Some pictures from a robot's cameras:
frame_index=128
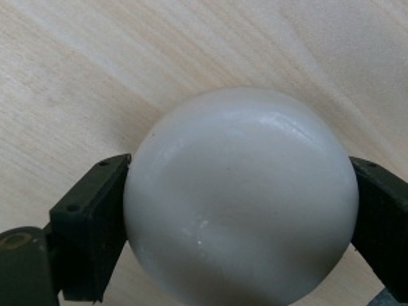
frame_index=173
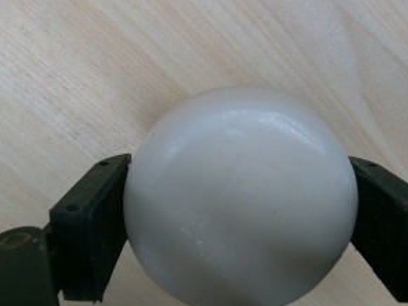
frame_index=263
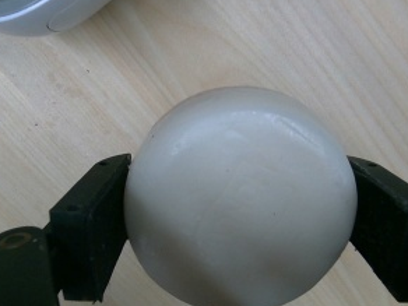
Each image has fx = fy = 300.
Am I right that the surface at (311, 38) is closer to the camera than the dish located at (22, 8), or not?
No.

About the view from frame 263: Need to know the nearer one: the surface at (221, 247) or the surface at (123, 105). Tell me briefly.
The surface at (221, 247), it seems.

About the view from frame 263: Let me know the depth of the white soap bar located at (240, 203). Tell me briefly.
About 7.7 centimetres from the camera.

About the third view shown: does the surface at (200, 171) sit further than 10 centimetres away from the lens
No.

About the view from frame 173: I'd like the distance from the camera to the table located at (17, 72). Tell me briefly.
I'd say 13.0 centimetres.

